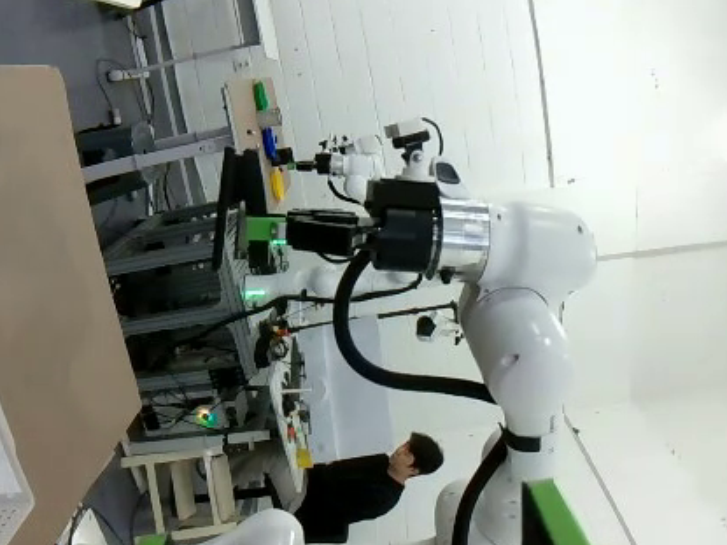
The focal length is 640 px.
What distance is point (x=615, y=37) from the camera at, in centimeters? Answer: about 406.4 cm
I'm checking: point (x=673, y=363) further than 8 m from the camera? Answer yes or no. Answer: no
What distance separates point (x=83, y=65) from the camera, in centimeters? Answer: about 291.3 cm
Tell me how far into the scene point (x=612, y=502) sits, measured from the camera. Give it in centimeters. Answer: about 383.0 cm
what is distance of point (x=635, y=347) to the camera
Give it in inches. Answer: about 189.6 in
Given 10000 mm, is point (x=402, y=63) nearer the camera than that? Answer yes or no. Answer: yes
